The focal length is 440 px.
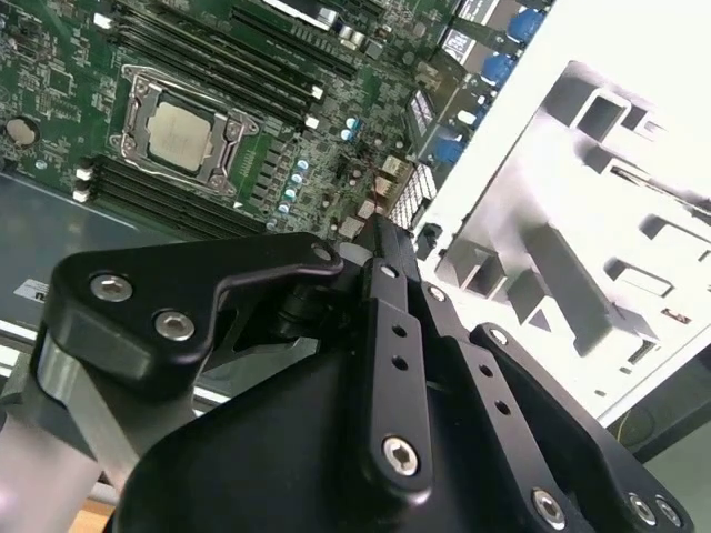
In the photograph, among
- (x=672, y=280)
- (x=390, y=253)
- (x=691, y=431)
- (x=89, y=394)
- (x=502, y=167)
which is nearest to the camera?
(x=89, y=394)

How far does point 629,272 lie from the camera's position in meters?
0.386

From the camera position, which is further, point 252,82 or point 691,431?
point 691,431

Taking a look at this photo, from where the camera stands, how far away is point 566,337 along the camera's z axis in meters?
0.448

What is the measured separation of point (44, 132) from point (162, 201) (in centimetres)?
9.9

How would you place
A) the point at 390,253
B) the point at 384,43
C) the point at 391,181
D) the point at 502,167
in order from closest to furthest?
1. the point at 390,253
2. the point at 384,43
3. the point at 391,181
4. the point at 502,167

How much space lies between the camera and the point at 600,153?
33.4cm

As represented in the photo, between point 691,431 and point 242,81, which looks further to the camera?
point 691,431

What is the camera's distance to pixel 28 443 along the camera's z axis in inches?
15.16

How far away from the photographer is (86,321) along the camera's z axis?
0.222 feet

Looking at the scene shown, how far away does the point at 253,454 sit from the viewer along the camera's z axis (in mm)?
63

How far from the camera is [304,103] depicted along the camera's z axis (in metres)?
0.317

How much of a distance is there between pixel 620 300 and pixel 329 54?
34.3 centimetres

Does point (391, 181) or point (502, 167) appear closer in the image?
point (391, 181)

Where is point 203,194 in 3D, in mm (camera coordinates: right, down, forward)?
(-123, -56, 361)

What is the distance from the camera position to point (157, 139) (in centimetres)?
33.0

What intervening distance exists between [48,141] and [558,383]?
0.392 m

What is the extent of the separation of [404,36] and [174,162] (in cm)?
19.3

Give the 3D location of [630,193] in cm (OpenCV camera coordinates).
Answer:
(22.7, -5.7, 35.8)

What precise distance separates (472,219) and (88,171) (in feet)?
1.023

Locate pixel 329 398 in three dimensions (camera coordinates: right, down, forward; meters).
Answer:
(-0.004, 0.025, 0.080)

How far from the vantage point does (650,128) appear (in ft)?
1.050

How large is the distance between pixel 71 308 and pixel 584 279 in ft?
1.045
